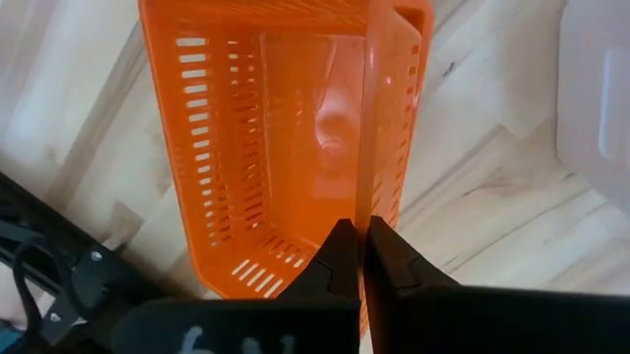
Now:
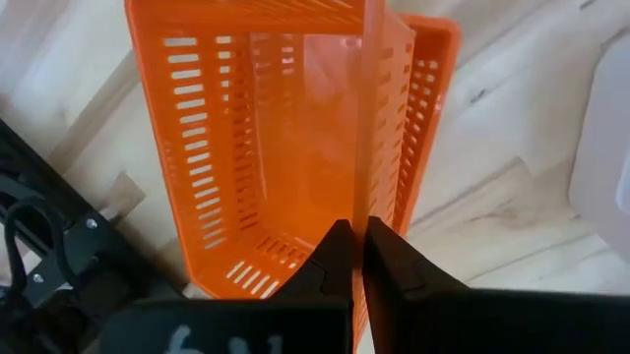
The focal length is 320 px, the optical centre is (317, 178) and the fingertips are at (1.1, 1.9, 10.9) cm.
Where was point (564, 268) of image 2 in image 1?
[566, 229]
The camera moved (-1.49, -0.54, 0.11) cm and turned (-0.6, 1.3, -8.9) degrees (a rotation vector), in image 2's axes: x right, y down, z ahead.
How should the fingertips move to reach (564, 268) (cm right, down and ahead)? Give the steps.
Match in image 1: (566, 229)
Lens distortion: small
Corrected for the turn = (566, 229) rotated by (0.6, -1.3, 8.9) degrees = (544, 261)
Shift in x = 544 - 564 = -20 px
Pixels from centre = 544 - 317 = 227 px
Depth = (focal length * move right - pixels from centre * move ahead) / shift = (320 * (-1.49) - 227 * 0.11) / (-20) = (-476.8 - 24.97) / (-20) = -501.77 / (-20) = 25.1 cm
Right of the camera ≈ 19.6 cm
Down from the camera ≈ 7.2 cm
Offset = (right, down, depth) - fingertips = (19.6, 7.2, 25.1) - (1.1, 1.9, 10.9) = (18.5, 5.3, 14.2) cm
Between the fingers? no
